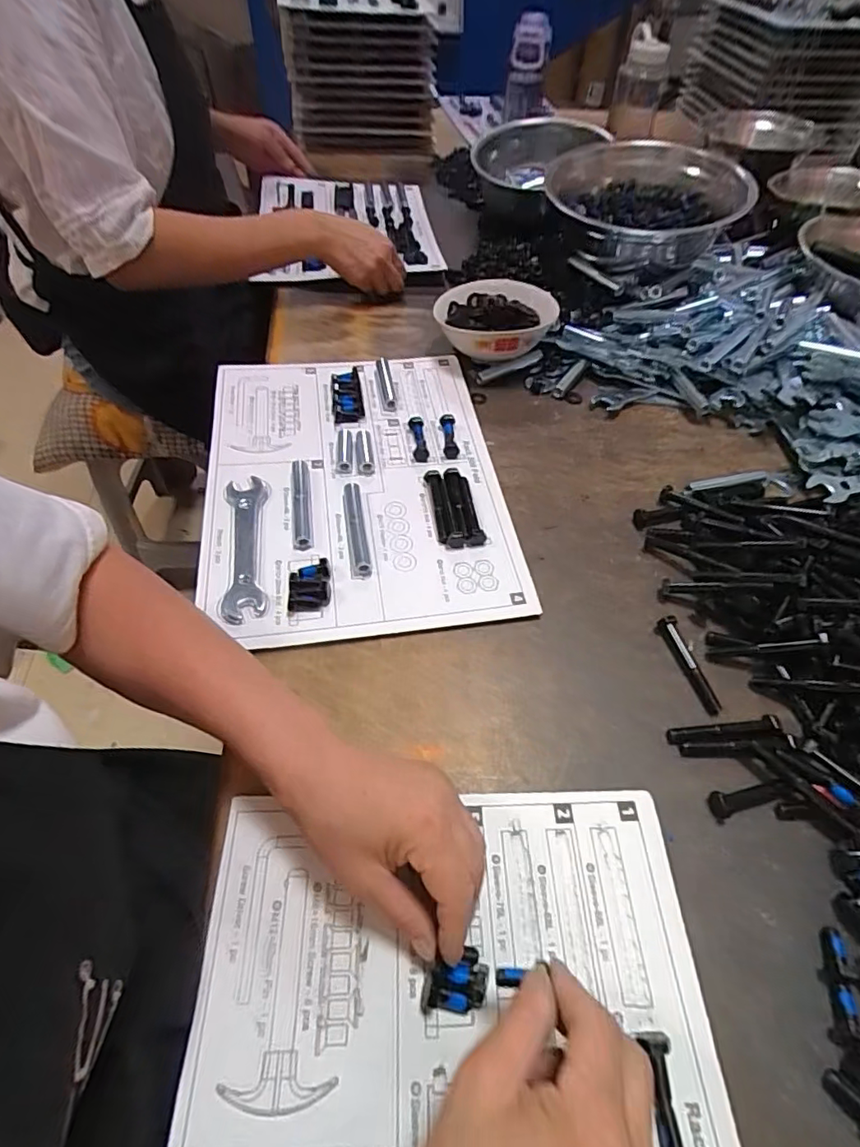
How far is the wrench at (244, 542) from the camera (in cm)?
46.4
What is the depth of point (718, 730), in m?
0.387
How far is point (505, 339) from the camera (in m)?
0.617
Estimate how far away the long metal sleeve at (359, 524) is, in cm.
47.8
